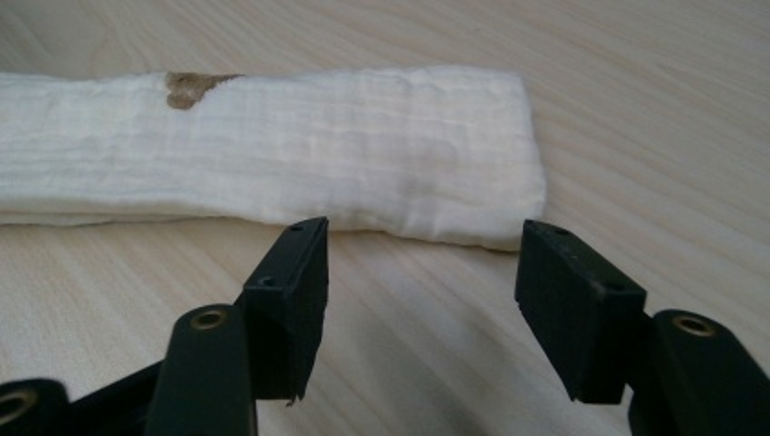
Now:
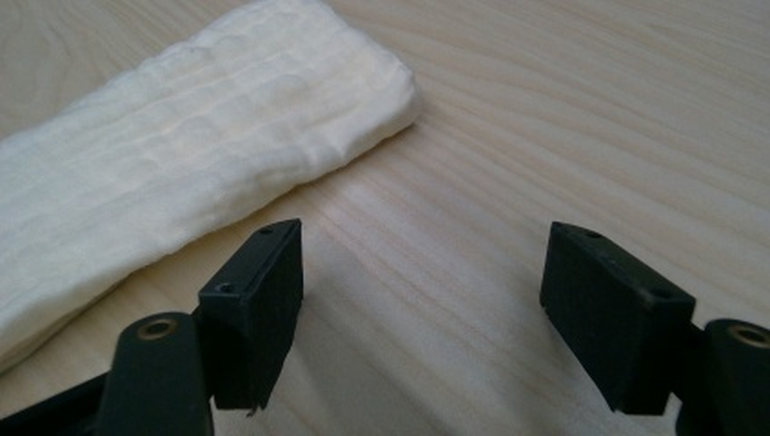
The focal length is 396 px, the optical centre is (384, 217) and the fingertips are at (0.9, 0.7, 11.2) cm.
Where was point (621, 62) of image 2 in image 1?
[631, 98]
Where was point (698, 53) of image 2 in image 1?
[700, 93]
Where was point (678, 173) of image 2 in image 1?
[674, 200]
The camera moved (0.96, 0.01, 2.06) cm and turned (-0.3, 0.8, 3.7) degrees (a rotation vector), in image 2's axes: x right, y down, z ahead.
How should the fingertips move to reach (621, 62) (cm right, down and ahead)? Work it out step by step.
In image 1: (631, 98)
Lens distortion: small
Corrected for the turn = (631, 98) rotated by (0.3, -0.8, -3.7) degrees = (616, 81)
Disparity in y = 81 - 62 = 19 px
Pixels from centre = 81 - 217 = -136 px
Depth = (focal length · move down - pixels from centre · move ahead) / disparity = (396 · 0.01 - (-136) · 2.06) / 19 = (3.96 - (-280.16)) / 19 = 284.12 / 19 = 15.0 cm
Right of the camera = (x - centre x) · depth / focal length = (621 - 384) · 15.0 / 396 = 9.0 cm
Down from the camera = (y - centre y) · depth / focal length = (62 - 217) · 15.0 / 396 = -5.9 cm
From the fingertips = (right, down, depth) - fingertips = (9.0, -5.9, 15.0) - (0.9, 0.7, 11.2) = (8.1, -6.6, 3.8) cm
Would closing now pinch that exact spot? no
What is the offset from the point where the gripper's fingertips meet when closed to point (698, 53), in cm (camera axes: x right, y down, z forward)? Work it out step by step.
In image 1: (700, 93)
Lens distortion: small
Corrected for the turn = (700, 93) rotated by (0.3, -0.8, -3.7) degrees = (683, 72)
Disparity in y = 72 - 53 = 19 px
Pixels from centre = 72 - 217 = -145 px
Depth = (focal length · move down - pixels from centre · move ahead) / disparity = (396 · 0.01 - (-145) · 2.06) / 19 = (3.96 - (-298.7)) / 19 = 302.66 / 19 = 15.9 cm
Right of the camera = (x - centre x) · depth / focal length = (698 - 384) · 15.9 / 396 = 12.6 cm
Down from the camera = (y - centre y) · depth / focal length = (53 - 217) · 15.9 / 396 = -6.6 cm
From the fingertips = (right, down, depth) - fingertips = (12.6, -6.6, 15.9) - (0.9, 0.7, 11.2) = (11.7, -7.3, 4.7) cm
Would closing now pinch that exact spot? no
